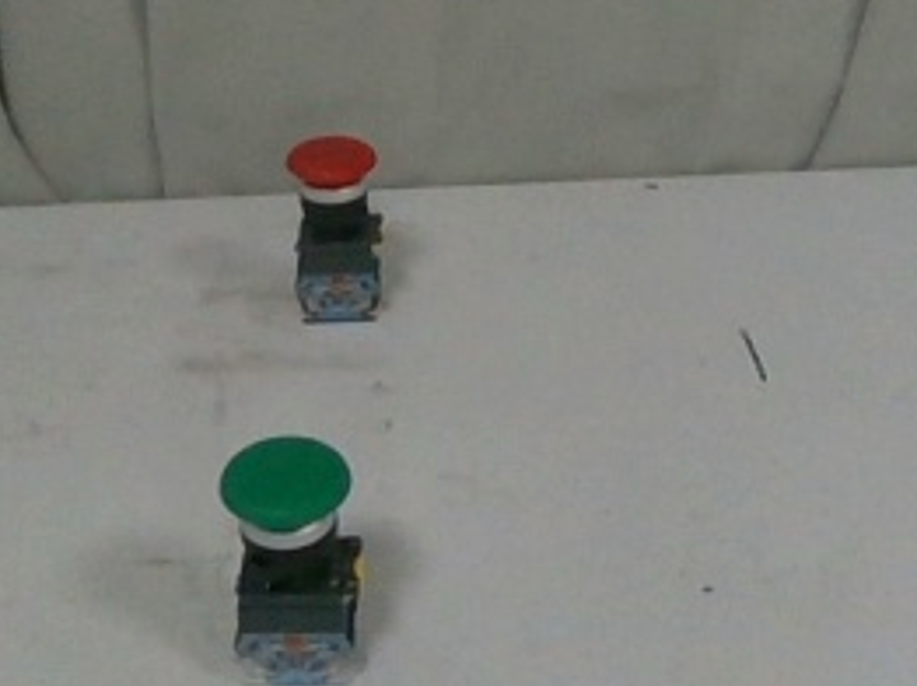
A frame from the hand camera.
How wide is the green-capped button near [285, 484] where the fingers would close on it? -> Roughly 3.6 centimetres.
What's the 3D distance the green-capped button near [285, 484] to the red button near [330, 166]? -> Roughly 21.0 centimetres.
